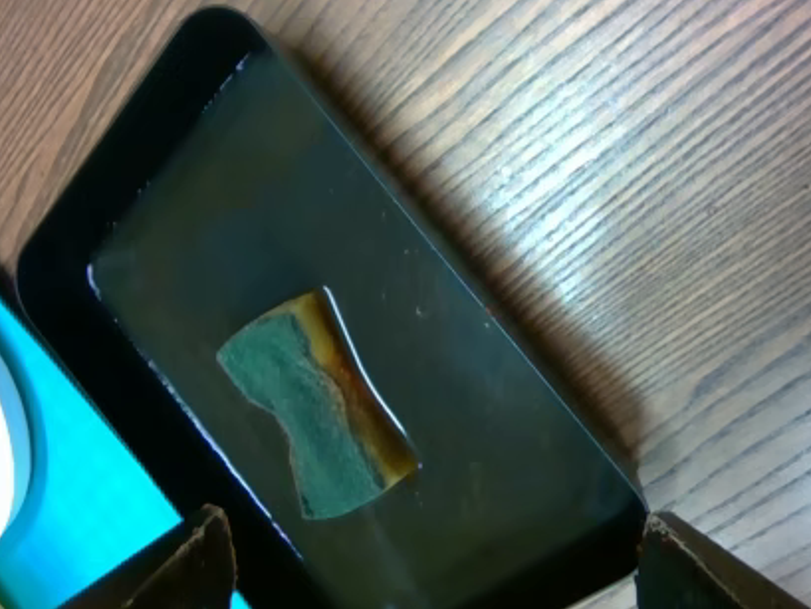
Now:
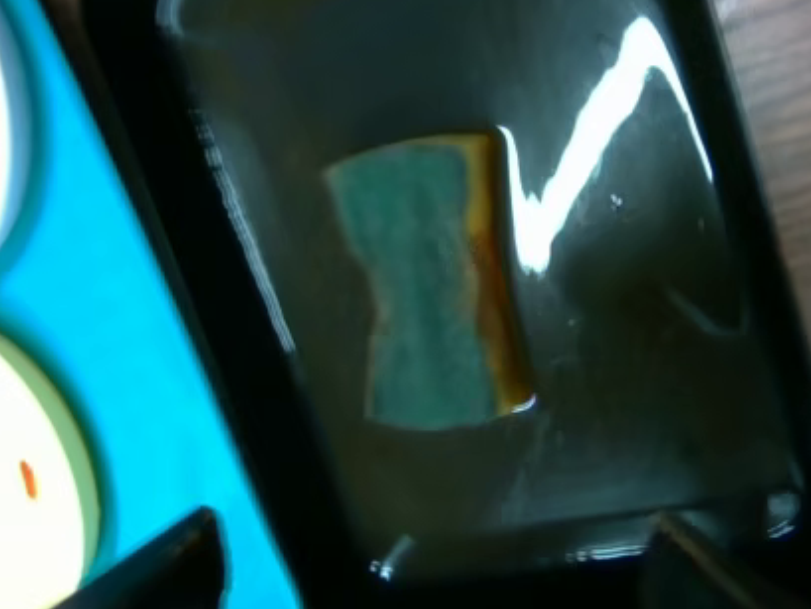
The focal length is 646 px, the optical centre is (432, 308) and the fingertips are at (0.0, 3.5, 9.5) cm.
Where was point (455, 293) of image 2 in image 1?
[327, 407]
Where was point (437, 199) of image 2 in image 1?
[286, 349]
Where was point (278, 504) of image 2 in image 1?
[268, 608]
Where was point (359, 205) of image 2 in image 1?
[243, 370]
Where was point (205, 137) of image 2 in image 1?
[142, 357]
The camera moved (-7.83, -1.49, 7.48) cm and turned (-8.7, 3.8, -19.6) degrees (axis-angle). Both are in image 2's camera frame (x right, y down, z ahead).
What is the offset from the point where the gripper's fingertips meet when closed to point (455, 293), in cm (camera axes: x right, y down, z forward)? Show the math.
In image 1: (327, 407)
Lens distortion: small
Corrected for the turn = (327, 407) rotated by (8.7, -3.8, 19.6) degrees = (273, 262)
Disparity in x = 273 − 455 = -182 px
Pixels from centre = 273 − 432 = -159 px
Depth = (focal length × move right − pixels from centre × move ahead) ÷ disparity = (646 × (-7.83) − (-159) × 7.48) ÷ (-182) = (-5058.18 − (-1189.32)) ÷ (-182) = -3868.86 ÷ (-182) = 21.3 cm
Right of the camera = (x − centre x) × depth ÷ focal length = (455 − 432) × 21.3 ÷ 646 = 0.8 cm
Down from the camera = (y − centre y) × depth ÷ focal length = (293 − 308) × 21.3 ÷ 646 = -0.5 cm
From the fingertips = (right, down, depth) − fingertips = (0.8, -0.5, 21.3) − (0.0, 3.5, 9.5) = (0.8, -4.0, 11.8) cm
Between the fingers? no
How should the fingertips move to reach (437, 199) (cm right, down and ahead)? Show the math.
In image 1: (286, 349)
Lens distortion: small
Corrected for the turn = (286, 349) rotated by (8.7, -3.8, 19.6) degrees = (251, 192)
Disparity in x = 251 − 437 = -186 px
Pixels from centre = 251 − 432 = -181 px
Depth = (focal length × move right − pixels from centre × move ahead) ÷ disparity = (646 × (-7.83) − (-181) × 7.48) ÷ (-186) = (-5058.18 − (-1353.88)) ÷ (-186) = -3704.3 ÷ (-186) = 19.9 cm
Right of the camera = (x − centre x) × depth ÷ focal length = (437 − 432) × 19.9 ÷ 646 = 0.2 cm
Down from the camera = (y − centre y) × depth ÷ focal length = (199 − 308) × 19.9 ÷ 646 = -3.4 cm
From the fingertips = (right, down, depth) − fingertips = (0.2, -3.4, 19.9) − (0.0, 3.5, 9.5) = (0.2, -6.9, 10.4) cm
Between the fingers? no
